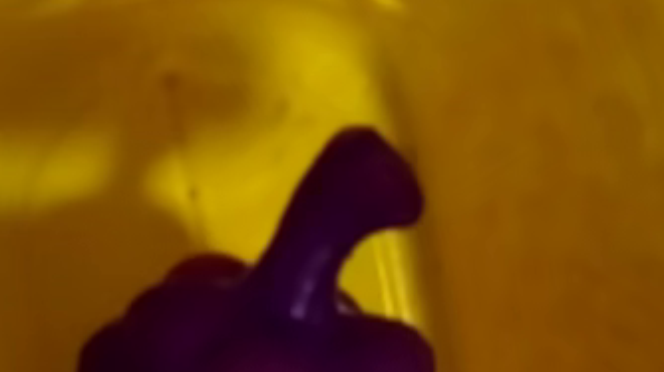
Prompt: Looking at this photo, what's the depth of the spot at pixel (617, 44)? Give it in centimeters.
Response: About 13.5 cm

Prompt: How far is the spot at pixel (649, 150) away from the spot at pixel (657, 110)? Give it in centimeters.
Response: About 0.8 cm

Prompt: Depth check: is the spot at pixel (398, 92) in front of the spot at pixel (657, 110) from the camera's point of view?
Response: No

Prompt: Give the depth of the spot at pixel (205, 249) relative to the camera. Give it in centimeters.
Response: About 21.4 cm

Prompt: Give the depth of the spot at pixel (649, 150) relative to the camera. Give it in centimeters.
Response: About 13.3 cm

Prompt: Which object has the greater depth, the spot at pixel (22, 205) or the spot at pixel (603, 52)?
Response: The spot at pixel (22, 205)

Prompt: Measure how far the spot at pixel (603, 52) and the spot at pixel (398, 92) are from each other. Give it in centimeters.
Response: About 8.6 cm

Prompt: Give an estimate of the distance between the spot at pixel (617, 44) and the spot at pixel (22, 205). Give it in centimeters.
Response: About 16.4 cm

